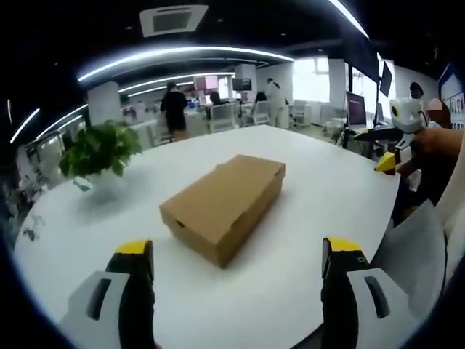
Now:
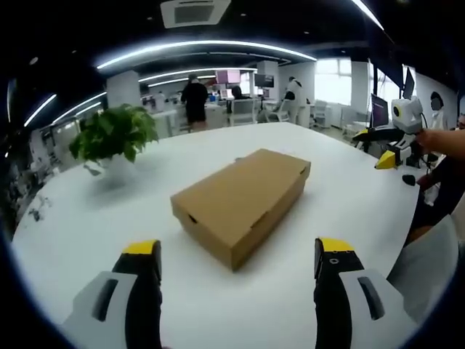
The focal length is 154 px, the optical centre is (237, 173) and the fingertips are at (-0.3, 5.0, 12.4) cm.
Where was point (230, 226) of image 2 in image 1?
[213, 227]
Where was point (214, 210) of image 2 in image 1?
[198, 214]
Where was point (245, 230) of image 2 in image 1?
[226, 230]
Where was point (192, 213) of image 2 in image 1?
[179, 218]
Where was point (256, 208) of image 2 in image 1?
[234, 209]
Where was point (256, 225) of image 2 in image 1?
[235, 224]
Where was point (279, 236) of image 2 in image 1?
[260, 234]
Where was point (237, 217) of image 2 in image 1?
[218, 219]
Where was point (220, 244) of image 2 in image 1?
[206, 244]
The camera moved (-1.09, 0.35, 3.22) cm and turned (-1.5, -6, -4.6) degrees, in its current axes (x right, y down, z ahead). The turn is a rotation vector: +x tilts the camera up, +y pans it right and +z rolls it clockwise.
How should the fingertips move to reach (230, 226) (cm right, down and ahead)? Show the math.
Same point in image 1: (213, 227)
Lens distortion: small
With the camera's turn undone = (213, 227) rotated by (1.5, 6, 4.6) degrees = (225, 220)
Parallax in y = 220 − 226 = -6 px, too small to triangulate
Depth by eye ≈ 20.2 cm
Right of the camera ≈ -1.0 cm
Down from the camera ≈ 7.3 cm
Offset = (right, down, depth) − fingertips = (-1.0, 7.3, 20.2) − (-0.3, 5.0, 12.4) = (-0.7, 2.3, 7.8) cm
Between the fingers? no
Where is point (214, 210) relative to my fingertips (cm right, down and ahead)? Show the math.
Same point in image 1: (198, 214)
Lens distortion: small
With the camera's turn undone = (198, 214) rotated by (1.5, 6, 4.6) degrees = (212, 206)
Parallax in y = 206 − 210 = -4 px, too small to triangulate
Depth by eye ≈ 23.0 cm
Right of the camera ≈ -3.6 cm
Down from the camera ≈ 5.7 cm
Offset = (right, down, depth) − fingertips = (-3.6, 5.7, 23.0) − (-0.3, 5.0, 12.4) = (-3.3, 0.7, 10.6) cm
Between the fingers? no
